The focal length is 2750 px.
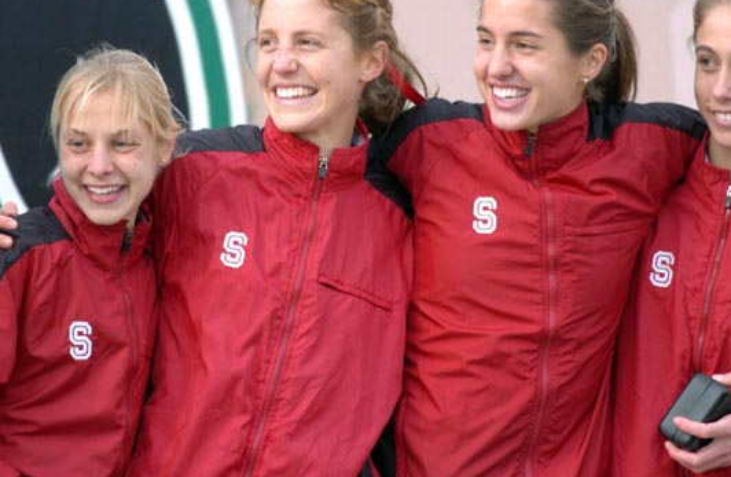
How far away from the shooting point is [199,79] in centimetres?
796

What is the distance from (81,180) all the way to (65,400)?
0.47 m

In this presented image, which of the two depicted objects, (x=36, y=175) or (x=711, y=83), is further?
(x=36, y=175)

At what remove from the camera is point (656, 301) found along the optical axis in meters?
5.81

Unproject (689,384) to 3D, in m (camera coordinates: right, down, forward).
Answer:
(0.64, 0.29, 5.49)

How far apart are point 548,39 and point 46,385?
1.30 m

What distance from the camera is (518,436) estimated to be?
572 centimetres

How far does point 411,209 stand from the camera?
619cm

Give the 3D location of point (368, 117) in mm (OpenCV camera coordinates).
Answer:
(8, -278, 6341)

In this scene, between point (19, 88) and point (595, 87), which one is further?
point (19, 88)

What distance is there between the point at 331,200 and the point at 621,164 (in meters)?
0.62

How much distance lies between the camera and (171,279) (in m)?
5.86

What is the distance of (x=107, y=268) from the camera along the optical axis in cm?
567

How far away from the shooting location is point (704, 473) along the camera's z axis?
557 cm

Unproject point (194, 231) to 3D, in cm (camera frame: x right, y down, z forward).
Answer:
(-36, -1, 585)

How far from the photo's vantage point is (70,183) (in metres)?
5.66

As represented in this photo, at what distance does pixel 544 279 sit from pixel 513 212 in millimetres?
170

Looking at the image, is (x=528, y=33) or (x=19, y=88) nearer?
(x=528, y=33)

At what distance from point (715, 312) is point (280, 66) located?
1.07m

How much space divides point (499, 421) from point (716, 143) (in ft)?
2.54

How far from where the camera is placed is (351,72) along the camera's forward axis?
6.03m
